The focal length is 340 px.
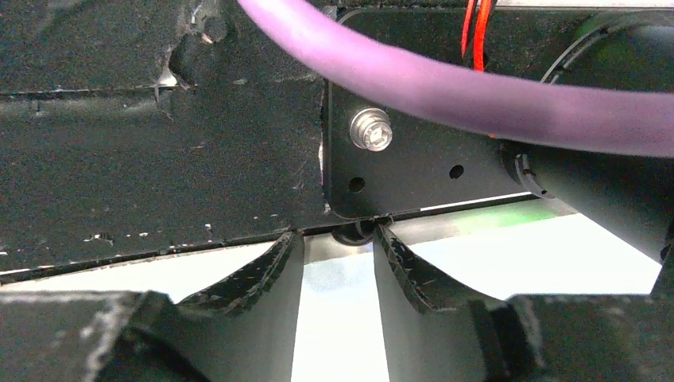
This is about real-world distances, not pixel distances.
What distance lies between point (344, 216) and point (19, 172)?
100 mm

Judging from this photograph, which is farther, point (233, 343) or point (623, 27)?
point (623, 27)

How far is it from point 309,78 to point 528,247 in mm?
157

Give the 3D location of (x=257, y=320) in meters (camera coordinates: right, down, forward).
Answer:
(-0.016, 0.025, 0.066)

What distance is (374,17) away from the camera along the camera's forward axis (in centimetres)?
9.5

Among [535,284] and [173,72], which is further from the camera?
[535,284]

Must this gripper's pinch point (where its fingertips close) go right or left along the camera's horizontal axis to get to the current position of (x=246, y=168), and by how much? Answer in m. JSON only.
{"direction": "left", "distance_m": 0.031}

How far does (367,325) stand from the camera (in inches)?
7.27

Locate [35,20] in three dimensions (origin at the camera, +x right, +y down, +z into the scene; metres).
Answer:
(-0.071, -0.040, 0.080)

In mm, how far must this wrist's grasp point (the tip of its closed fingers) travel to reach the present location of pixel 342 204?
27

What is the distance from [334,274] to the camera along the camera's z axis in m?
0.158

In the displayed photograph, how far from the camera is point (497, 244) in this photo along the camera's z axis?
0.180 metres

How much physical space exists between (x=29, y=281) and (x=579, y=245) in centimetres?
26.9

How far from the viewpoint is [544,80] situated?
0.111 meters

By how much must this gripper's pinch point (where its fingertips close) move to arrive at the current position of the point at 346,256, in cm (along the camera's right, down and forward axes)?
(0.4, 1.2, 0.6)

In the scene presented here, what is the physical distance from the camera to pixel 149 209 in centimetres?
11.4

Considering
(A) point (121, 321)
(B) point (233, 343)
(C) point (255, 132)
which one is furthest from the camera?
(C) point (255, 132)

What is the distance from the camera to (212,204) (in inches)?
4.71

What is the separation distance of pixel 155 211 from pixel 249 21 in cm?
6.9

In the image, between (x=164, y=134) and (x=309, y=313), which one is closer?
(x=164, y=134)

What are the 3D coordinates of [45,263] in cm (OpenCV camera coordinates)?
(-9.9, 2.4, 11.4)

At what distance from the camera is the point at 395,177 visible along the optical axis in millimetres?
125

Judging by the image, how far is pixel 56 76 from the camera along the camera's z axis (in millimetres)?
86

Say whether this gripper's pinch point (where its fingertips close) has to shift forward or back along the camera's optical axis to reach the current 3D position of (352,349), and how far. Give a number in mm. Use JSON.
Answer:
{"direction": "forward", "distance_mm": 42}

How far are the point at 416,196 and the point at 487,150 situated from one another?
0.104 ft

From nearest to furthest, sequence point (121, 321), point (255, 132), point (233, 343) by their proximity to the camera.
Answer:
point (121, 321), point (233, 343), point (255, 132)

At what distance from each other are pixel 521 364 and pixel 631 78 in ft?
0.323
